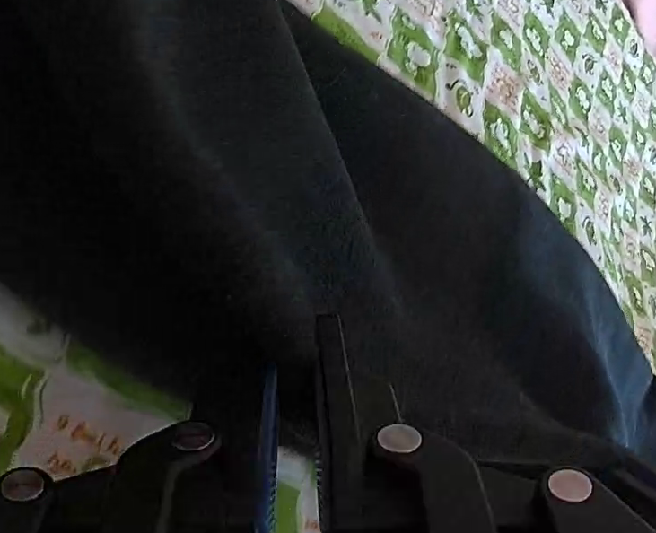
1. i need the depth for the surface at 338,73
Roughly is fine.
The depth is 20 centimeters.
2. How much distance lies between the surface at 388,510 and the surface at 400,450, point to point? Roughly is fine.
About 1 centimeter, straight-line.
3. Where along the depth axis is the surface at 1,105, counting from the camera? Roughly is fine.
Approximately 11 centimeters.
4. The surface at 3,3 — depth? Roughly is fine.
Around 11 centimeters.
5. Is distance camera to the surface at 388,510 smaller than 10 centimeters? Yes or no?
Yes
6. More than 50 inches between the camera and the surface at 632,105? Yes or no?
No
